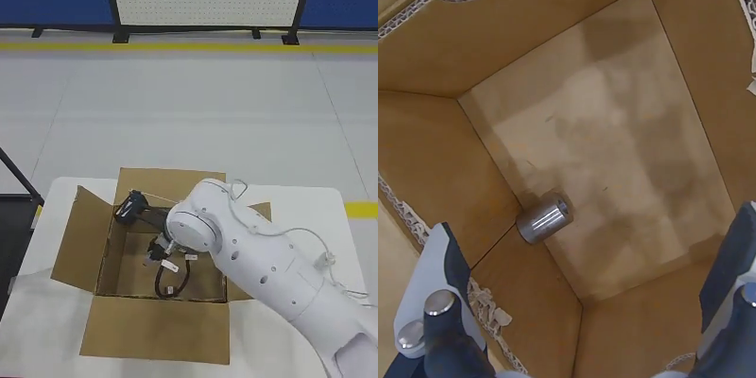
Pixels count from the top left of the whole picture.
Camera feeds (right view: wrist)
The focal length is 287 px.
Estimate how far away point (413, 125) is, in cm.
22.2
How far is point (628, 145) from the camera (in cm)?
30.8
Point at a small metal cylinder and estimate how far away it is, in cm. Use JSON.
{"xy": [545, 223], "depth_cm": 30.1}
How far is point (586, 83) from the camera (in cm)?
29.0
